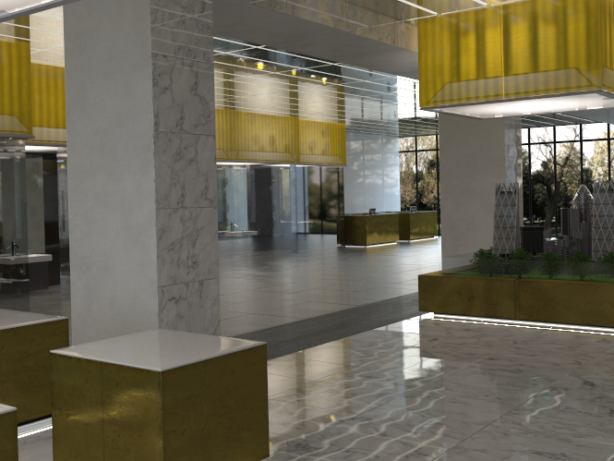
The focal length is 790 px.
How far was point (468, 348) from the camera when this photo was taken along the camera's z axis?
1377 centimetres

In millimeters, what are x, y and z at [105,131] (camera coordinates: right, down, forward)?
(-2643, -1334, 10358)

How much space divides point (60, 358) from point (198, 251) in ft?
14.0

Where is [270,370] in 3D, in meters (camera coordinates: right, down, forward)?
(-0.53, 2.00, 11.61)

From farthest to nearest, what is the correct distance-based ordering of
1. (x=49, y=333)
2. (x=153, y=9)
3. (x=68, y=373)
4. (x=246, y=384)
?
(x=153, y=9) → (x=49, y=333) → (x=246, y=384) → (x=68, y=373)

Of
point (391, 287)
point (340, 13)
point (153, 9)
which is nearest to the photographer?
point (153, 9)

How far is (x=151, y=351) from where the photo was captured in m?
6.83

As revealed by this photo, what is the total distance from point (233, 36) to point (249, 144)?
1768 centimetres

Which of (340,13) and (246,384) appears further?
(340,13)

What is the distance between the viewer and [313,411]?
31.2ft

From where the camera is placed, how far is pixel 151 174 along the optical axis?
32.8ft

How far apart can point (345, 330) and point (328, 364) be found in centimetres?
316

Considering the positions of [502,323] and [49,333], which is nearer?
[49,333]

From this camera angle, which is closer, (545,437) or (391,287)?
(545,437)

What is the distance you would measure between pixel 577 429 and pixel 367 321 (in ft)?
23.7

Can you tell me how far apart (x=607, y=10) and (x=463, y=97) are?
2644 mm

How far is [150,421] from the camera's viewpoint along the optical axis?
6.18m

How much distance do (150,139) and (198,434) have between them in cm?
459

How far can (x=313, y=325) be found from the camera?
51.8 ft

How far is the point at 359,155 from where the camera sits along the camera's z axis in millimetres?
46107

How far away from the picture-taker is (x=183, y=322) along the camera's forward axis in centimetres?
1051

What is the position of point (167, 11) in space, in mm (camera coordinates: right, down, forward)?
(-1761, -2869, 10193)

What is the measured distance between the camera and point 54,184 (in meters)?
22.4
